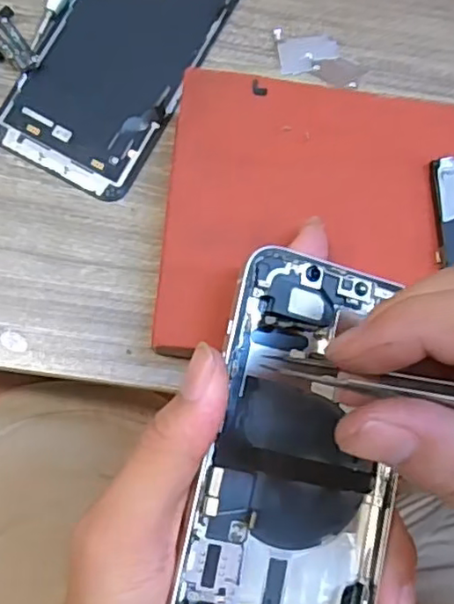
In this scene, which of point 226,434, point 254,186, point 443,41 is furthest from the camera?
point 443,41

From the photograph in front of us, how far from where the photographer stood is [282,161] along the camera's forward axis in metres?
0.251

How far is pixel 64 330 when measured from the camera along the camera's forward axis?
26.6 centimetres

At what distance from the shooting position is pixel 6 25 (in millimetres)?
278

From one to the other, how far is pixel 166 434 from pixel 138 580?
0.046 metres

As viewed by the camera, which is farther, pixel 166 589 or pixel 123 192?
pixel 123 192

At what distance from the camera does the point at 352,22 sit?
0.313 meters

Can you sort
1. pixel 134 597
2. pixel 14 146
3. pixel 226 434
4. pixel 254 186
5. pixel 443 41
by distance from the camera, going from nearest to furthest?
pixel 134 597
pixel 226 434
pixel 254 186
pixel 14 146
pixel 443 41

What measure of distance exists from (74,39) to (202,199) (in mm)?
112

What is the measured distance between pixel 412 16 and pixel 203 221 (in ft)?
0.548

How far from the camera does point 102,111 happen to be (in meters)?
0.285

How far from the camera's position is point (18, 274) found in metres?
0.267

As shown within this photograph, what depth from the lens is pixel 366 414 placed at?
0.146 meters

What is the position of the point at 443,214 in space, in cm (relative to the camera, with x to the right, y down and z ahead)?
(8.6, -3.4, 25.1)

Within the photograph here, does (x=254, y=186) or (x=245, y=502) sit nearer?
(x=245, y=502)

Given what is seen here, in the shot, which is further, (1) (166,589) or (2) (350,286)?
(2) (350,286)

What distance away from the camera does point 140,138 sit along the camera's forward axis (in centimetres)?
28.5

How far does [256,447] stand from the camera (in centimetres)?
20.8

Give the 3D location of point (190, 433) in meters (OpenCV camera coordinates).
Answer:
(-0.012, 0.042, 0.192)

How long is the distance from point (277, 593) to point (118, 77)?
0.230 meters

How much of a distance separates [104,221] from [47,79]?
0.238 feet

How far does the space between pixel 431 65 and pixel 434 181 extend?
92 mm

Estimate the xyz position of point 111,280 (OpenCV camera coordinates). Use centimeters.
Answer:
(-5.2, -0.9, 27.3)
